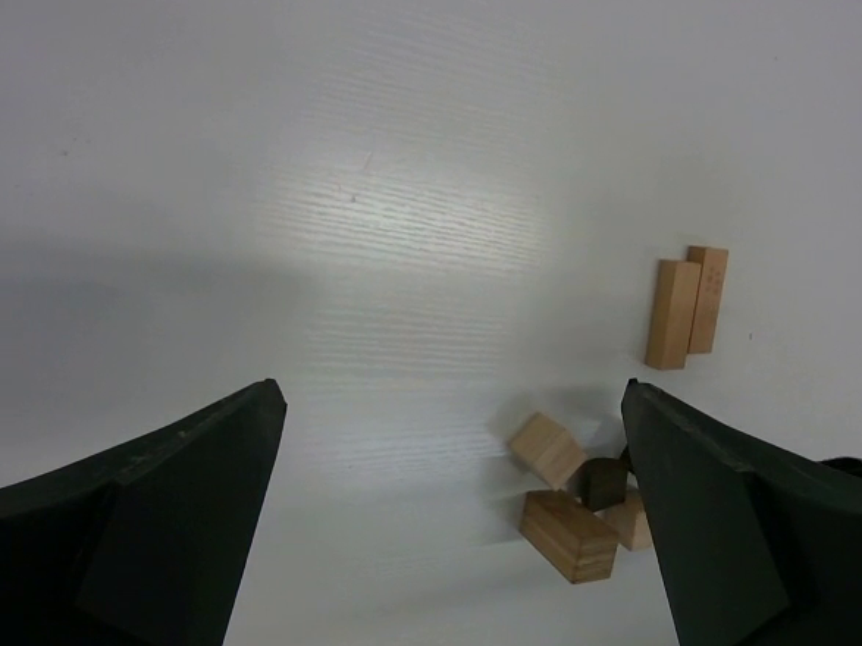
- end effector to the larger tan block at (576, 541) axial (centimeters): 3.3
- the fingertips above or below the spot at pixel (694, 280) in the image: below
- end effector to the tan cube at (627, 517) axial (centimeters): 6.9
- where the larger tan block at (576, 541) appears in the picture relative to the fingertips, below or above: below
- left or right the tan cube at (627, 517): right
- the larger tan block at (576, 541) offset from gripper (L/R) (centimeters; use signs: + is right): 6.5
